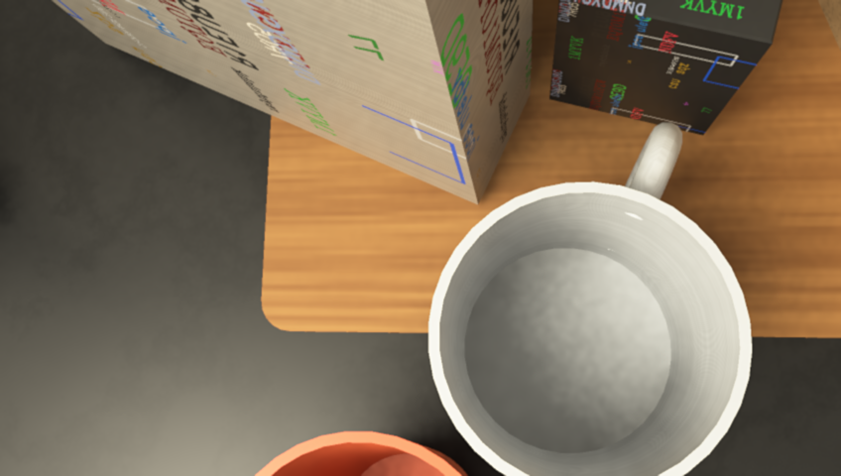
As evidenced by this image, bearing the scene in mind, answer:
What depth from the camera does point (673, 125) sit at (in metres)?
0.249

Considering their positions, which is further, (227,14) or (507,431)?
(507,431)

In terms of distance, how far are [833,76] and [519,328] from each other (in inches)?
6.58

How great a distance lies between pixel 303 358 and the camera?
33.2 cm

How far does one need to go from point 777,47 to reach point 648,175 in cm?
13.8

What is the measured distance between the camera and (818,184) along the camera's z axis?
0.316 meters

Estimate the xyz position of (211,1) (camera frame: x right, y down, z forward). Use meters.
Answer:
(-0.059, -0.066, 0.219)

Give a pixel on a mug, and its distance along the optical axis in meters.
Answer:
(591, 330), 0.314 meters

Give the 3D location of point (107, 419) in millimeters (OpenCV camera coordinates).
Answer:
(-136, 79, 338)

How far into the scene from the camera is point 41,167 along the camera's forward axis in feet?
1.193

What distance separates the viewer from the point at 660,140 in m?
0.240

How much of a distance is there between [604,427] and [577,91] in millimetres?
135

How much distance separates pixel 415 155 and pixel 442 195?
46 mm

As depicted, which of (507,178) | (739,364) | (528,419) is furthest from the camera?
(507,178)

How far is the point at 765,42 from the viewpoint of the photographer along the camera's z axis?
23.5 cm

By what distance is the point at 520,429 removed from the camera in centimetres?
31.1

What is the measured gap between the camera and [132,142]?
360 mm

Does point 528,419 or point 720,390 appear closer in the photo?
point 720,390
